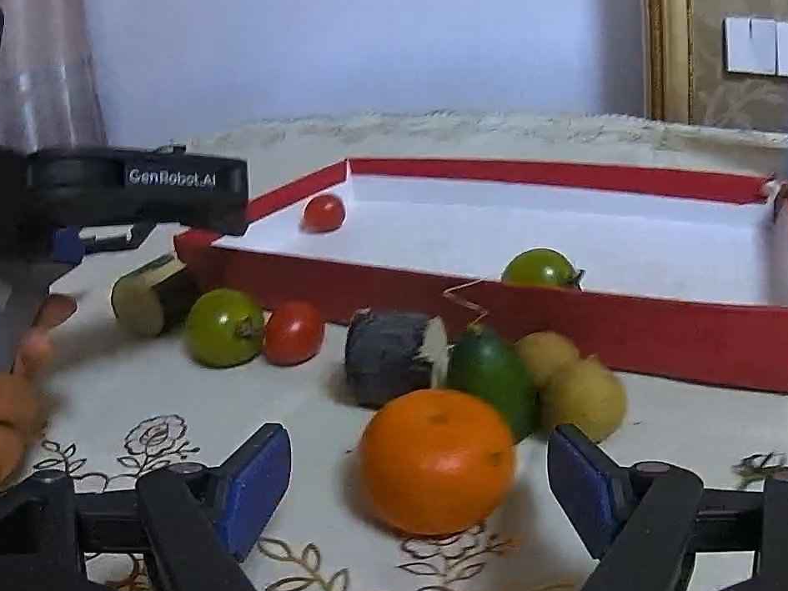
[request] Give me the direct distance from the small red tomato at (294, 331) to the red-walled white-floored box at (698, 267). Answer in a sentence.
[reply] The real-world distance between the small red tomato at (294, 331) and the red-walled white-floored box at (698, 267) is approximately 212 millimeters.
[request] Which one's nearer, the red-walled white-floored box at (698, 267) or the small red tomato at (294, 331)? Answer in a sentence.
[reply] In the depth comparison of the red-walled white-floored box at (698, 267) and the small red tomato at (294, 331), the closer one is the small red tomato.
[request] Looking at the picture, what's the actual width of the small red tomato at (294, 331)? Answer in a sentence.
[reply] Width-wise, the small red tomato at (294, 331) comes in at 26 millimeters.
